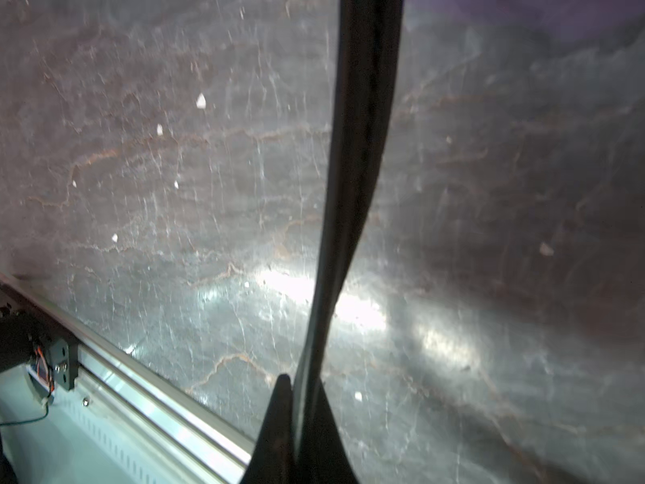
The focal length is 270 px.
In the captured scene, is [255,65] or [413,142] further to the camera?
[255,65]

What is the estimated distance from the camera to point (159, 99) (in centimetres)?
20.8

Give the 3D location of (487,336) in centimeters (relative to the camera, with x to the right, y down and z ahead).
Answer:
(8.3, 4.4, 14.7)

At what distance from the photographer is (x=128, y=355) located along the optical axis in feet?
0.88

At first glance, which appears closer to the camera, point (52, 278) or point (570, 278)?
point (570, 278)

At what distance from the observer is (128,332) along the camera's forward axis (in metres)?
0.26

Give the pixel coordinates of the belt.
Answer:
(359, 167)

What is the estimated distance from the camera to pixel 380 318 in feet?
0.54

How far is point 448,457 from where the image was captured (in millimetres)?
162

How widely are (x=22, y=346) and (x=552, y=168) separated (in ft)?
1.75

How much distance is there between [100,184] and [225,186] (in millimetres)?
161

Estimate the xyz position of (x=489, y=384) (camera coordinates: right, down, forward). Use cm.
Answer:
(8.5, 6.8, 14.9)

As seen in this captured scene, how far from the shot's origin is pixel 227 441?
22.6 cm

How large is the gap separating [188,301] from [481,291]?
21.3 centimetres

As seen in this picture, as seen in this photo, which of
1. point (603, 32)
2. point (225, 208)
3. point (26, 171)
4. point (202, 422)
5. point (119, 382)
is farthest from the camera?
point (26, 171)

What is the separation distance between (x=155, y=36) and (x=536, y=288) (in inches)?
11.61

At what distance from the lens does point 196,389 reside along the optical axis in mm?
234

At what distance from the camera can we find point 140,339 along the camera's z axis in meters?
0.26
